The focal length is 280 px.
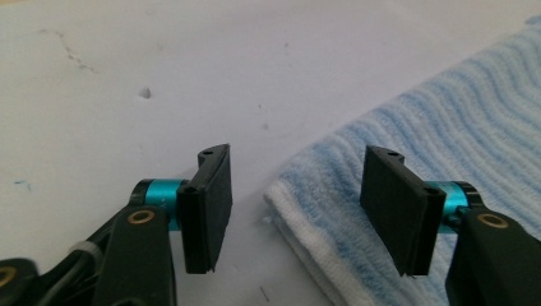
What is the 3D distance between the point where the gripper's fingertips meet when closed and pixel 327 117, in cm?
4.0

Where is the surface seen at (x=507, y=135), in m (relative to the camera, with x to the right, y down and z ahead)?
(0.124, -0.009, 0.143)

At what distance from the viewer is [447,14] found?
0.712ft

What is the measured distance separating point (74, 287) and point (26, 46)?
5.30 inches

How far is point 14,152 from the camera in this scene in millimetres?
107

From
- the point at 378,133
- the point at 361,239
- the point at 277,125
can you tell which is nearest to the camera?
the point at 361,239

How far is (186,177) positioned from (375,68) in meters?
0.127

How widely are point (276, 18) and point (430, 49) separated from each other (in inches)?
4.20

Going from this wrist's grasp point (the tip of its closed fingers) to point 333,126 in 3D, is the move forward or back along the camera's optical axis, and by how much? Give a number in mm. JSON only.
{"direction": "forward", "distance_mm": 24}

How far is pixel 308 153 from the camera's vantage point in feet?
0.348

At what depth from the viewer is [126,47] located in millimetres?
145

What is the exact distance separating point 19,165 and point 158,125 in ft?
0.171

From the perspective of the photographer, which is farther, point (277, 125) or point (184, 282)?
point (277, 125)

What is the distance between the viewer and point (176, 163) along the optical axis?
11.4 centimetres

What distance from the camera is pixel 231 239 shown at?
101mm

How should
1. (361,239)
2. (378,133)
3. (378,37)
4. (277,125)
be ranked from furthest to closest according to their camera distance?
1. (378,37)
2. (277,125)
3. (378,133)
4. (361,239)

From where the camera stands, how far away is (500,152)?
0.137 metres

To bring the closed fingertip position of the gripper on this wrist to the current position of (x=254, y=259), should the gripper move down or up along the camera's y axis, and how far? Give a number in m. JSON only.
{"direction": "down", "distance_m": 0.032}

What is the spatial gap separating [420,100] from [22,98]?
0.608 feet

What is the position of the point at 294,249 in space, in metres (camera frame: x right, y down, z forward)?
(0.009, 0.036, 0.102)

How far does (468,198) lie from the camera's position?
2.86 inches

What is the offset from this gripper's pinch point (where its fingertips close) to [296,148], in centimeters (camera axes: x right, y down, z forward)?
(0.2, -0.8, 1.4)

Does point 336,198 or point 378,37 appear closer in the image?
point 336,198

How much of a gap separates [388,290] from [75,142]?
4.99 inches

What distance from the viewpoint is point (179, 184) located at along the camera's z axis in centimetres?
7.5

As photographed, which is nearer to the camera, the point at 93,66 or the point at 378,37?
the point at 93,66

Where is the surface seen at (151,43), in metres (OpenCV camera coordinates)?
(-0.064, -0.059, 0.149)
